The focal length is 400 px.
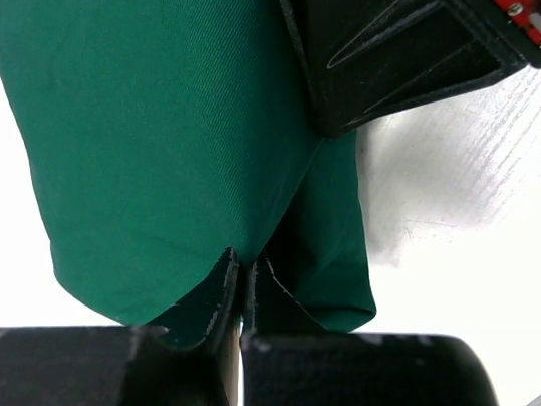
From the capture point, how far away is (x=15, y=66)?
0.20 meters

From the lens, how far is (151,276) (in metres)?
0.20

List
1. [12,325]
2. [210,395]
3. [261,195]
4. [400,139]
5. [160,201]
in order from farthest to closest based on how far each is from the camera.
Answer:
[12,325] > [400,139] > [160,201] > [261,195] > [210,395]

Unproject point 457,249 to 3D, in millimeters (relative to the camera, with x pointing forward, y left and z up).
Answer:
(200, -94, -24)

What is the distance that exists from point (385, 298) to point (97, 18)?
198mm

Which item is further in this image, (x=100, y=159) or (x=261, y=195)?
(x=100, y=159)

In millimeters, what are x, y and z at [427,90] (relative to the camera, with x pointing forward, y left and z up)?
(111, -44, 31)

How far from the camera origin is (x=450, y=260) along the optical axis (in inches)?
8.01

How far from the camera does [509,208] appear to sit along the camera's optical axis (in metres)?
0.18

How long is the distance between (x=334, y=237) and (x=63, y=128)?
0.465 feet

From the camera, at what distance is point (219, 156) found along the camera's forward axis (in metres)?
0.13

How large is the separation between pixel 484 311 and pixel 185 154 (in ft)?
0.57

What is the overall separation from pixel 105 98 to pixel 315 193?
3.83 inches

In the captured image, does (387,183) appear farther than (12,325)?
No

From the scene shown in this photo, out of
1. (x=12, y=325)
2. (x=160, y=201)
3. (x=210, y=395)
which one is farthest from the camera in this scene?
(x=12, y=325)

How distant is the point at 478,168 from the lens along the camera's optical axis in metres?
0.18

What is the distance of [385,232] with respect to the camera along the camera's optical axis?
21.2 centimetres

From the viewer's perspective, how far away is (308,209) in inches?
6.85

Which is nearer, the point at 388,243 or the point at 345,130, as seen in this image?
the point at 345,130

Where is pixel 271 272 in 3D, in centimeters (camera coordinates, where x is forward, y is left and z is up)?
(11.5, 0.0, -2.0)

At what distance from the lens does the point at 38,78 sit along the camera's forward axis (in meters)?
0.19

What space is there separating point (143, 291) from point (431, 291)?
15.4cm

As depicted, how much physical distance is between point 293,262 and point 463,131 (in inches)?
3.82
